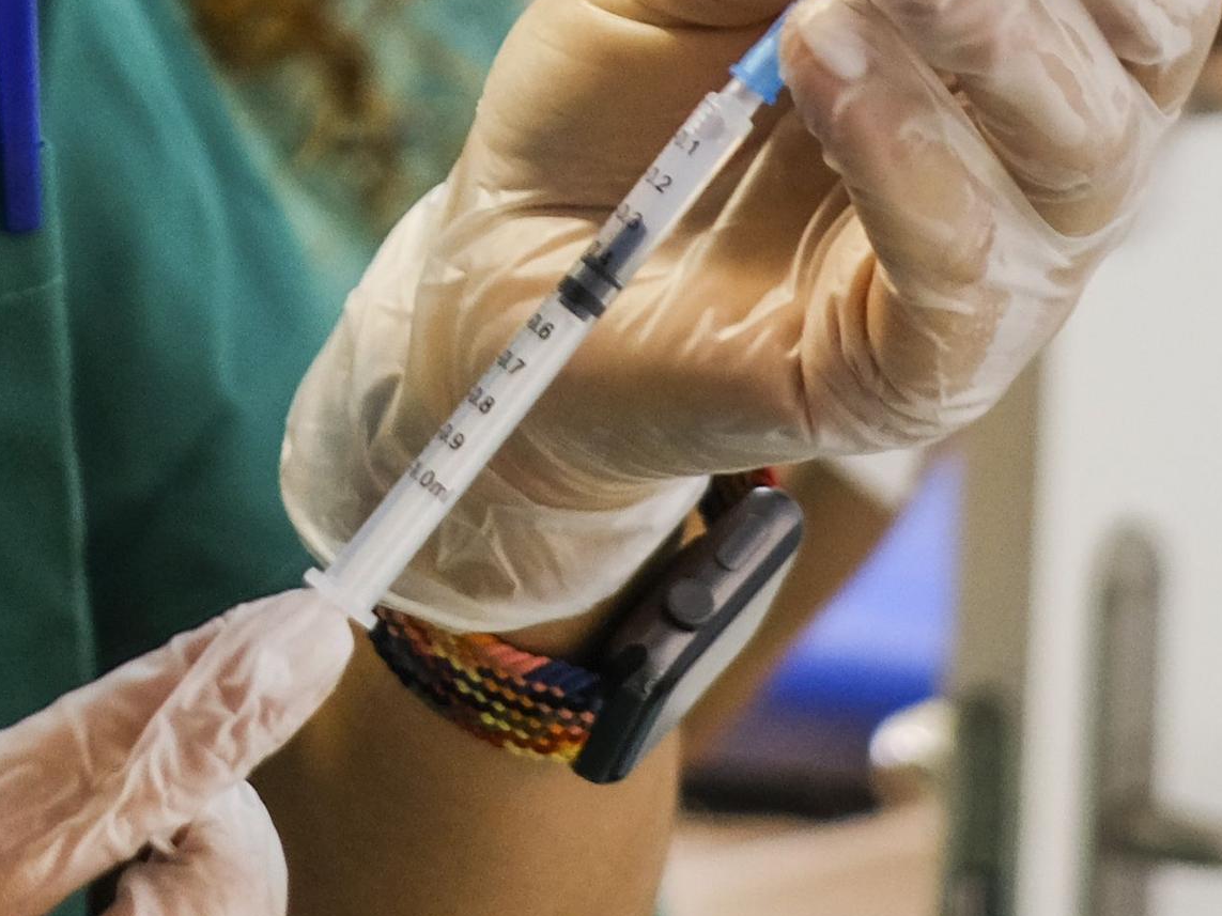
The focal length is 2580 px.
please estimate depth for the smartwatch
Tell me briefly. I'd estimate 377 millimeters.
How far is the smartwatch seen at x=627, y=656 to the latex glove seen at x=830, y=192? Tell me briefly. My estimate is 74 millimeters.
distance camera the syringe barrel seen at x=535, y=353
Tell me briefly. The depth is 349 millimeters.
